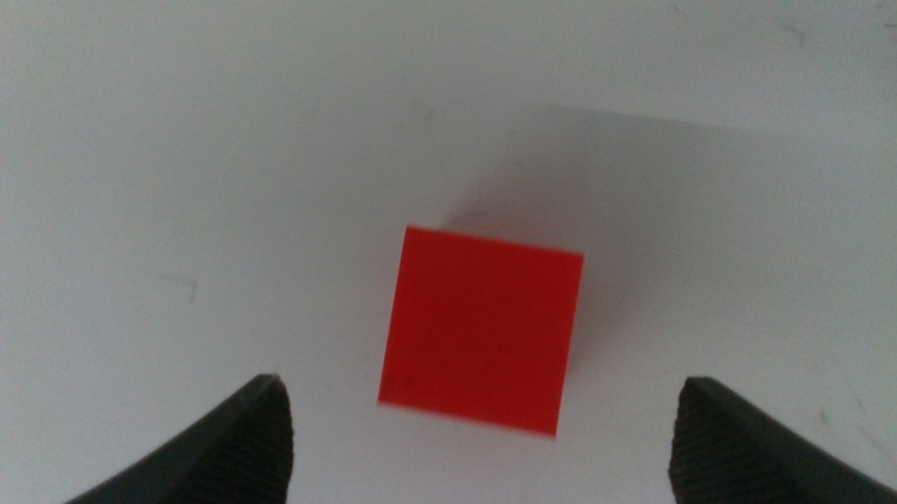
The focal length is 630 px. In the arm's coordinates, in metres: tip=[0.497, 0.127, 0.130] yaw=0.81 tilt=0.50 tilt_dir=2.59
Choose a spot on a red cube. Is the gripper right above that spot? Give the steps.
Red cube: at (481, 332)
Going straight down, the gripper lands at: (491, 401)
Offset right in the picture ≈ -0.002 m
Offset up in the picture ≈ 0.018 m
Picture right, in the arm's axes = (cos(yaw), sin(yaw)) = (cos(0.81), sin(0.81)) = (0.689, 0.724)
Picture up, in the arm's axes = (-sin(yaw), cos(yaw)) = (-0.724, 0.689)
Move = offset right × picture right + offset up × picture up = -0.002 × (0.689, 0.724) + 0.018 × (-0.724, 0.689) = (-0.014, 0.011) m
Target = tip + move = (0.497, 0.127) + (-0.014, 0.011) = (0.483, 0.138) m
Length of the move = √((-0.014)² + 0.011²) = 0.018 m
Lined up (within 0.02 m)? 0.018 < 0.02, so yes
